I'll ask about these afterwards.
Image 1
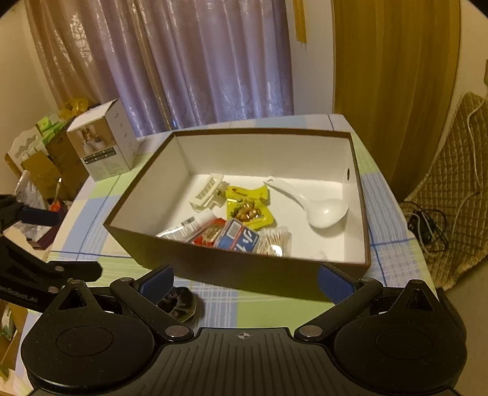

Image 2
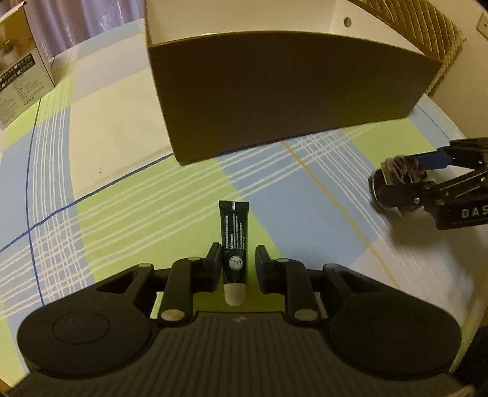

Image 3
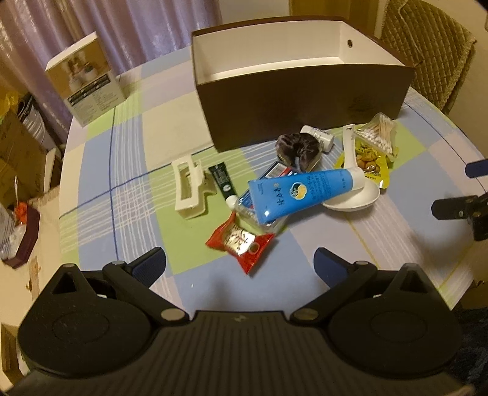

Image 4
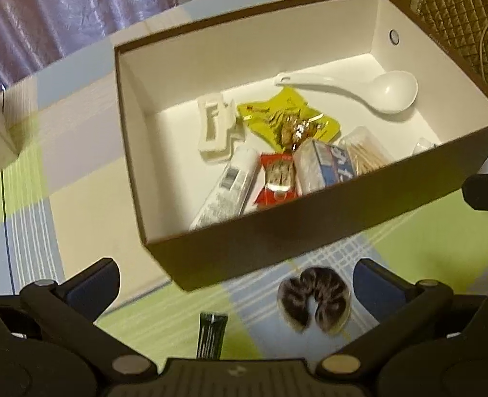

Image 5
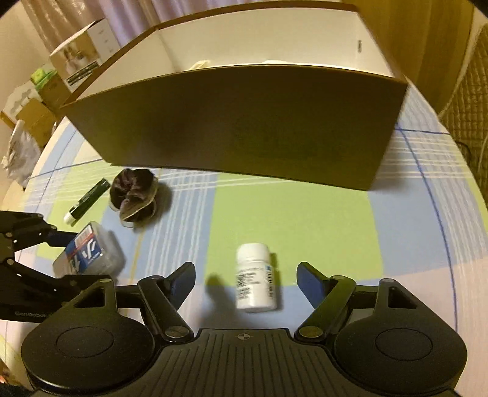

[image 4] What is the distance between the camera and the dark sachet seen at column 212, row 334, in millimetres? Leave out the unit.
303

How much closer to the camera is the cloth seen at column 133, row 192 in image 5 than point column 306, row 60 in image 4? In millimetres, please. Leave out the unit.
251

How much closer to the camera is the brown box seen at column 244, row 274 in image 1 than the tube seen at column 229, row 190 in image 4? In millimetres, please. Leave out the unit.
82

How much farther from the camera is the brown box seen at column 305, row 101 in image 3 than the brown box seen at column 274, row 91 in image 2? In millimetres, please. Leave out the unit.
119

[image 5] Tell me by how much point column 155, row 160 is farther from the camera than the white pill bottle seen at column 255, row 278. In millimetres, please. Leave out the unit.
106

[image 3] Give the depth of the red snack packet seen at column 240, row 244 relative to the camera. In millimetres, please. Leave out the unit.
229

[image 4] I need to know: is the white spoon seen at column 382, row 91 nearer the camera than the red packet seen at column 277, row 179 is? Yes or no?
no

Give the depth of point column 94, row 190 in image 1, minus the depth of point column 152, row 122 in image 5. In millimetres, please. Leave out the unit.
360

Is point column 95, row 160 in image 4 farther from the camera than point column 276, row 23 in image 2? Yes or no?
yes

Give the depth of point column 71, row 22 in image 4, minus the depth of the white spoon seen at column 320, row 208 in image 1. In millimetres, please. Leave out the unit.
867

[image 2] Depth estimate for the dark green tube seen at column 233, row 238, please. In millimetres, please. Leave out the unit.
161

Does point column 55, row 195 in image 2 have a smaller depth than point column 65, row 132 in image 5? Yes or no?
yes

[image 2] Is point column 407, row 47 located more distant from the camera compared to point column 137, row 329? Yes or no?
yes

